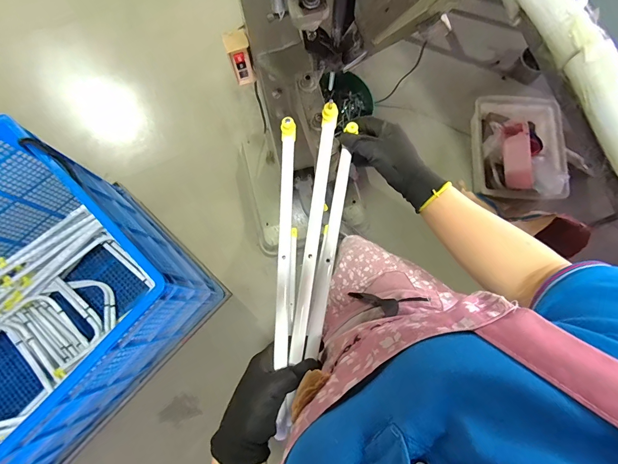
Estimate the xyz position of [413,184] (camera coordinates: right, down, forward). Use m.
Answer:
(0.136, -0.062, 0.429)

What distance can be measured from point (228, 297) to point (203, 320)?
13.4 centimetres

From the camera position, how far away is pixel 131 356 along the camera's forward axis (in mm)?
957

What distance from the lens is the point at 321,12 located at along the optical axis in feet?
0.82

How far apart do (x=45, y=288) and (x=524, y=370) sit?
58.85 inches

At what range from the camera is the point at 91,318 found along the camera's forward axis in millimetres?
1200

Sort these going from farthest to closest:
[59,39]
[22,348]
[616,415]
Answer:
[59,39]
[22,348]
[616,415]

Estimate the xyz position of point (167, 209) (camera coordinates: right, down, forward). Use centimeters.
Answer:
(-64.8, -10.1, 150.4)

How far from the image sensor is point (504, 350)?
0.667ft

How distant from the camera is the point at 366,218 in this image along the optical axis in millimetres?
1464

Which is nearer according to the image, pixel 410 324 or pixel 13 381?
pixel 410 324

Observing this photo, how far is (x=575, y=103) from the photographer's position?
71.9 centimetres

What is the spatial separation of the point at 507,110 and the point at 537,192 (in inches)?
18.86

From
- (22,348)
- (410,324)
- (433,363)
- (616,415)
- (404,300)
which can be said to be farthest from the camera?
(22,348)

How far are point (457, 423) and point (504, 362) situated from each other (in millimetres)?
46

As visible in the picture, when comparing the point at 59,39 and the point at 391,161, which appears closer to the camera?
the point at 391,161

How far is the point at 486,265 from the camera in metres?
0.39

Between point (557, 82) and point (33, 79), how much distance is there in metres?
2.31

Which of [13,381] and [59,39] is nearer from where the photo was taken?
[13,381]

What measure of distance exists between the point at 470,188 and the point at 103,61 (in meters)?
2.05

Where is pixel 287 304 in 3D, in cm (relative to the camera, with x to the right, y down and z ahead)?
(-2.6, 9.0, 40.9)

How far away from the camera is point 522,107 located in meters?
1.56

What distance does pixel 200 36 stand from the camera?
5.893ft
